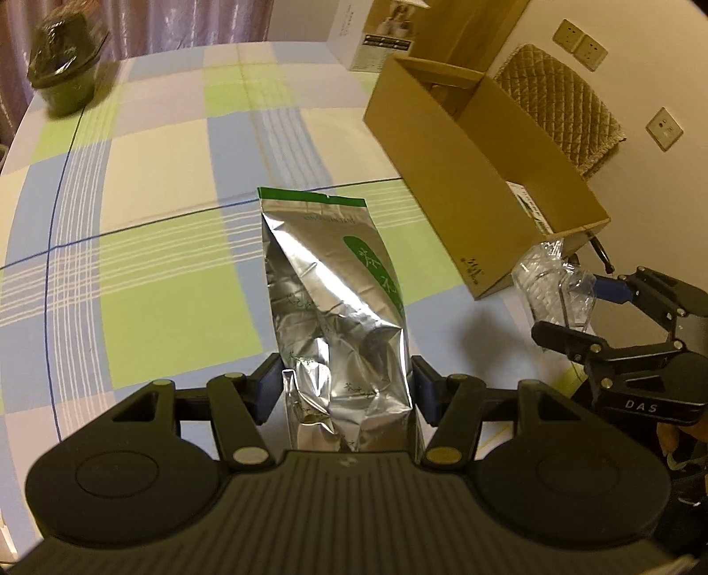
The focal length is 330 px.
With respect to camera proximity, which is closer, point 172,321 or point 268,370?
point 268,370

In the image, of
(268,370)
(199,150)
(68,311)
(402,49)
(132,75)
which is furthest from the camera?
(402,49)

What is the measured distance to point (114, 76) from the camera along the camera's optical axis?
16.14 inches

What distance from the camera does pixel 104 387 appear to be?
0.738ft

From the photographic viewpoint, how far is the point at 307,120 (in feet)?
1.513

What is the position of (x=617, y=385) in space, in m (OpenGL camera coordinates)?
(0.147, -0.057, -0.128)

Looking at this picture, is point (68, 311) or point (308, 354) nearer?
point (308, 354)

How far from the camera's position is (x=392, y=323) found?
0.135 m

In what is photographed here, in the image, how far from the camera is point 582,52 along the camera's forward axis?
579 millimetres

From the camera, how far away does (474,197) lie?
0.337m

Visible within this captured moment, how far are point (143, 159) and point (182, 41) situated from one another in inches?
50.08

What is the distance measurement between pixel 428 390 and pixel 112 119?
0.547m

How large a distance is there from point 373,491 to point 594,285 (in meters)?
0.252

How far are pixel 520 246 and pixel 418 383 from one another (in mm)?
235

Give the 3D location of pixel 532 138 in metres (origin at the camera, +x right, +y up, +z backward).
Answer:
(0.298, 0.231, -0.435)

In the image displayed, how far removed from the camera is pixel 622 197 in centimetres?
65.6

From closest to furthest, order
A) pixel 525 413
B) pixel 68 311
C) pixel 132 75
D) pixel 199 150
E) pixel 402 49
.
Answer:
pixel 525 413, pixel 68 311, pixel 199 150, pixel 132 75, pixel 402 49

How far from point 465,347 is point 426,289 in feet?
0.264

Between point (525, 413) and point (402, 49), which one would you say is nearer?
point (525, 413)

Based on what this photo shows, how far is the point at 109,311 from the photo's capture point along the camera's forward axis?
0.259m

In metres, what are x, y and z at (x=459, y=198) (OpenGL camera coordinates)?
(0.130, 0.096, -0.359)

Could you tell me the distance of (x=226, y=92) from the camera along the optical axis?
0.450 metres

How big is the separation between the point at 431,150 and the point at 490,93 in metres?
0.249
